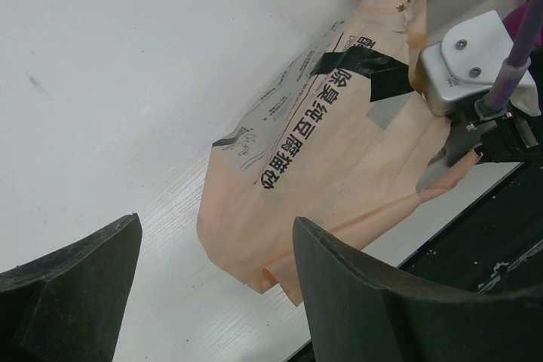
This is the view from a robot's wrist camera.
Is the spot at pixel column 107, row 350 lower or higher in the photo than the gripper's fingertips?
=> Lower
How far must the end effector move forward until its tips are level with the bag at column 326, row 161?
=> 5.6 centimeters
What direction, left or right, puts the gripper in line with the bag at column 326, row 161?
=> Right
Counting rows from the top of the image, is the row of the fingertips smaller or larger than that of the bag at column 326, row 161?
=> Larger
